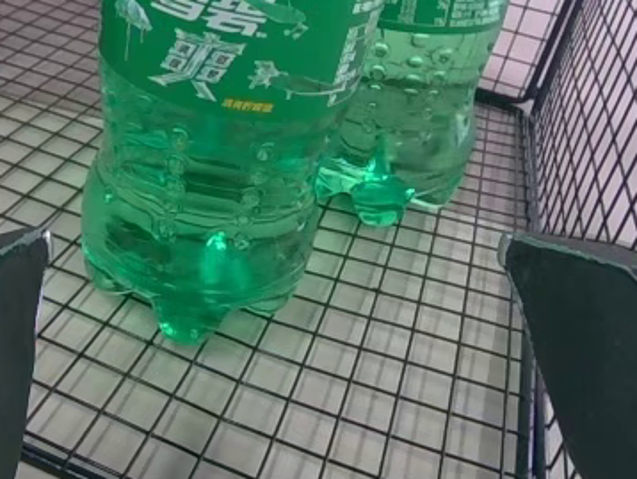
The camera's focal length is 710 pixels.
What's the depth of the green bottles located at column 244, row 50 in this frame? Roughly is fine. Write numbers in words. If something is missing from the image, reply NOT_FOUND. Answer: Fifteen centimetres.
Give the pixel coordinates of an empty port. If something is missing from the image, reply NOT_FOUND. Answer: NOT_FOUND
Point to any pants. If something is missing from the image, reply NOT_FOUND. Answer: NOT_FOUND
